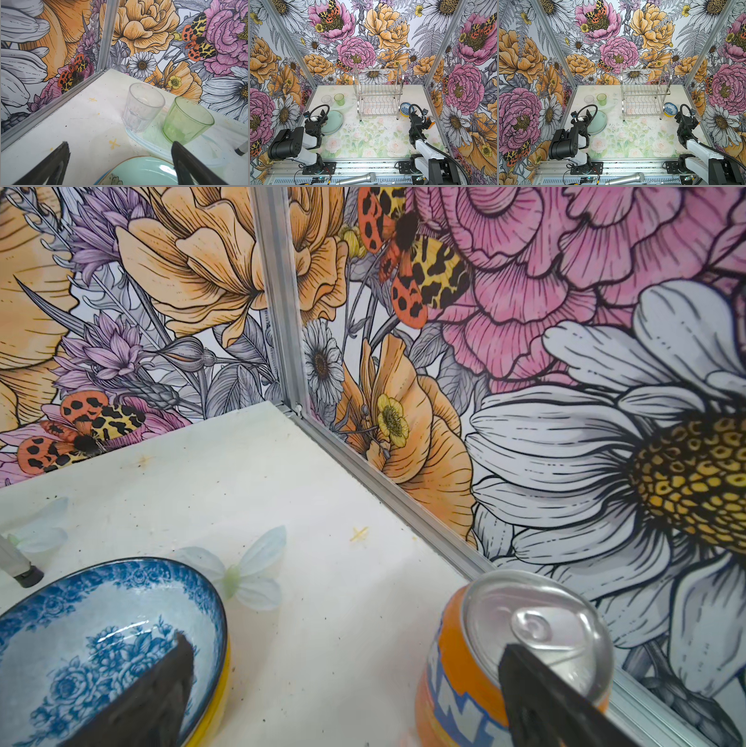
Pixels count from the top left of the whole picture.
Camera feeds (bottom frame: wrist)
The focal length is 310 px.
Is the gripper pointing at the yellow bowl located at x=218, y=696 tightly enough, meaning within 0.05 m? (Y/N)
N

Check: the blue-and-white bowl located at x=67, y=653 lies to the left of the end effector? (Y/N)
Y

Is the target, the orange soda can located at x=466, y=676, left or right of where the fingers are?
right

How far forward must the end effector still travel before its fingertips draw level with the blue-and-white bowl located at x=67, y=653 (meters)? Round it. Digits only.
0.06

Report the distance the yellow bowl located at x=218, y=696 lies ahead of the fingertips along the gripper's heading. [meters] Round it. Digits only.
0.03

